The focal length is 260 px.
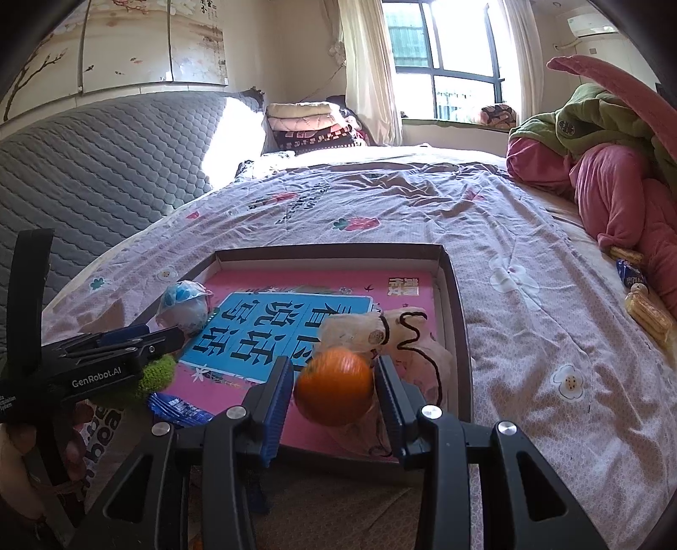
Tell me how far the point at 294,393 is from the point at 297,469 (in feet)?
0.192

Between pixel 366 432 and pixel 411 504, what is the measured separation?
0.054 meters

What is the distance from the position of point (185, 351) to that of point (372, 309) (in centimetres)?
18.3

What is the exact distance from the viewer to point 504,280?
0.237 m

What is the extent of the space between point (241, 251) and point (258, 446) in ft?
1.013

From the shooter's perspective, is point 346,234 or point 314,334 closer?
point 314,334

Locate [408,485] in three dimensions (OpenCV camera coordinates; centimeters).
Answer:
(3.8, 10.0, 10.6)

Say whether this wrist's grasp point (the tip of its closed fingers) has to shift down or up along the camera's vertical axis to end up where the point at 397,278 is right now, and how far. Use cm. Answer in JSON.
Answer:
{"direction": "up", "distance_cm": 5.5}

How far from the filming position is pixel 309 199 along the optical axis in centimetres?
54.6

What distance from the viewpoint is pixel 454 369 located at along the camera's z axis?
147mm

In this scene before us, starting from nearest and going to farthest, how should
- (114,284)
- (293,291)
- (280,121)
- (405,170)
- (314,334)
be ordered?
(314,334)
(293,291)
(114,284)
(405,170)
(280,121)

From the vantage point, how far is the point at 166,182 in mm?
787

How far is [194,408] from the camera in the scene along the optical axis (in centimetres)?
11.3

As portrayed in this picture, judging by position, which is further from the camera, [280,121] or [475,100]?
[475,100]

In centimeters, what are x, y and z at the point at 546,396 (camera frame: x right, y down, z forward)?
(15.0, 7.2, 13.0)

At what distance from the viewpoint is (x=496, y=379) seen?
0.147 m

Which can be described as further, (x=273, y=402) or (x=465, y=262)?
(x=465, y=262)

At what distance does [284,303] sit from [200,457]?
20.4cm

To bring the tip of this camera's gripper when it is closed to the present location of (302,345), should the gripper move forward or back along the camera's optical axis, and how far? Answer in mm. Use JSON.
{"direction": "forward", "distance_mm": 78}

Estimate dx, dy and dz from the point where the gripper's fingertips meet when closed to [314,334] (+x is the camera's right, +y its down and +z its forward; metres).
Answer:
(-0.020, -0.004, 0.088)

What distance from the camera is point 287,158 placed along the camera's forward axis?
130.4 centimetres

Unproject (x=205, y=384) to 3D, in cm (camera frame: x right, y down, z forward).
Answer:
(-10.4, 7.0, 17.9)

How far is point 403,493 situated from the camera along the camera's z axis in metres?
0.105

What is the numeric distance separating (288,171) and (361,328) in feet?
2.987

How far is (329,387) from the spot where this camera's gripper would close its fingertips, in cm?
3.1

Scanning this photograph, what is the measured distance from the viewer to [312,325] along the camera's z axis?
0.744ft

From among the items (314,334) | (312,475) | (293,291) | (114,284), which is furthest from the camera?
(114,284)
